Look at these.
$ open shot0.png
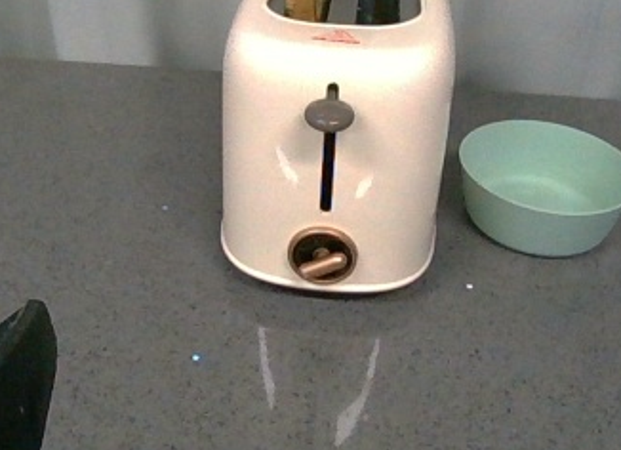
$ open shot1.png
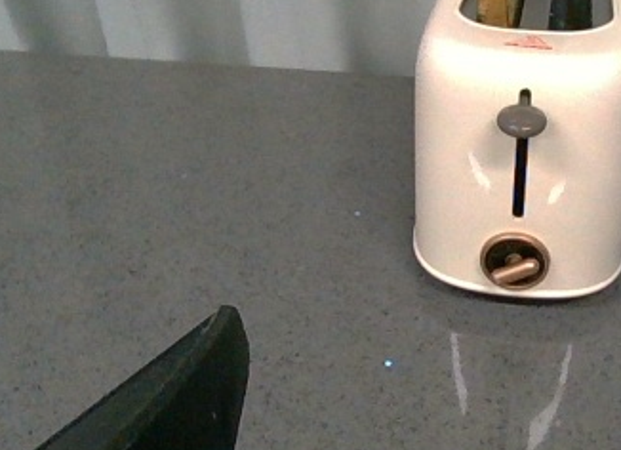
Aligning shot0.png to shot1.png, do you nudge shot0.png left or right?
right
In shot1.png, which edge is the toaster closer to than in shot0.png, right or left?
right
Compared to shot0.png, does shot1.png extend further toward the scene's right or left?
left
